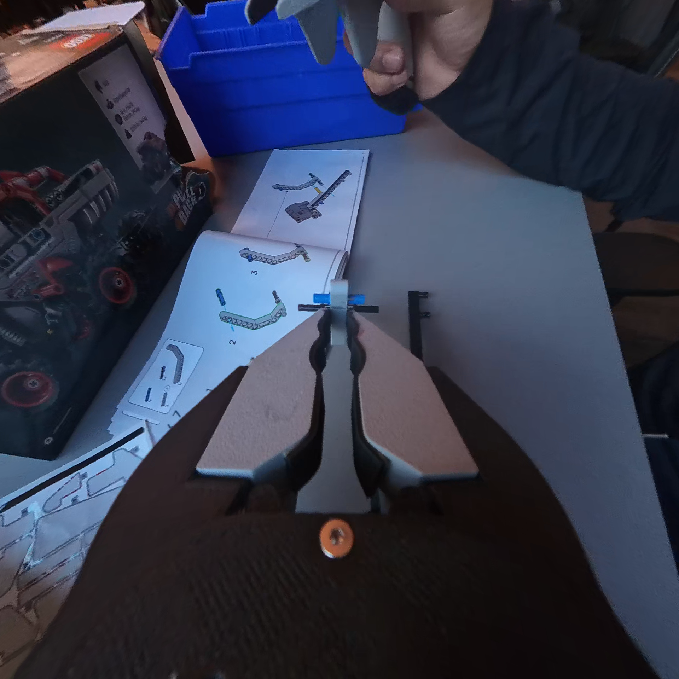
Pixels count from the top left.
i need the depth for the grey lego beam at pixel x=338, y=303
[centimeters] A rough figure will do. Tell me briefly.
Depth: 13cm.

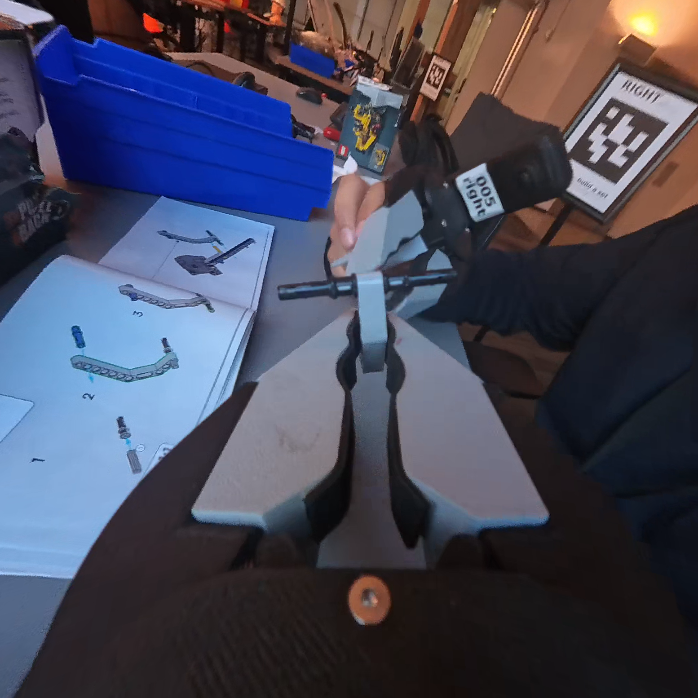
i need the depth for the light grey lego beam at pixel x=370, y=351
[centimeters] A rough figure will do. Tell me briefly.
Depth: 12cm.

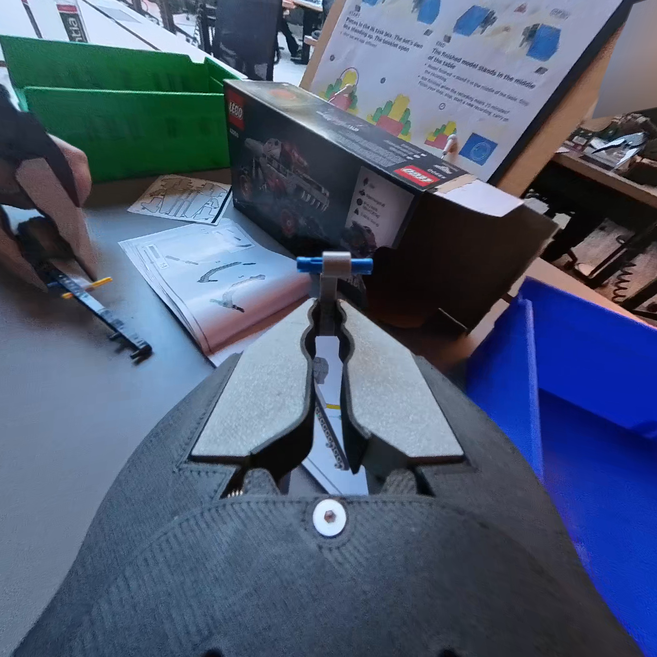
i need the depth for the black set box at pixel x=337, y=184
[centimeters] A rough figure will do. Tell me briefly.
Depth: 26cm.

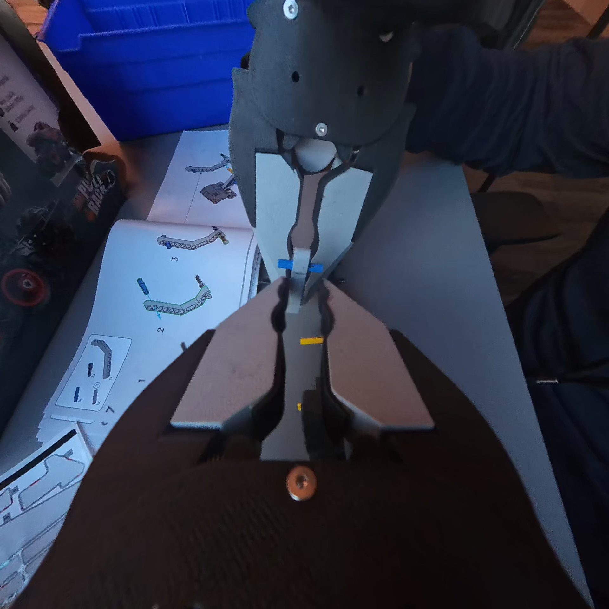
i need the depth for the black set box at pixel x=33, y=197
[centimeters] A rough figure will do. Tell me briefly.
Depth: 19cm.

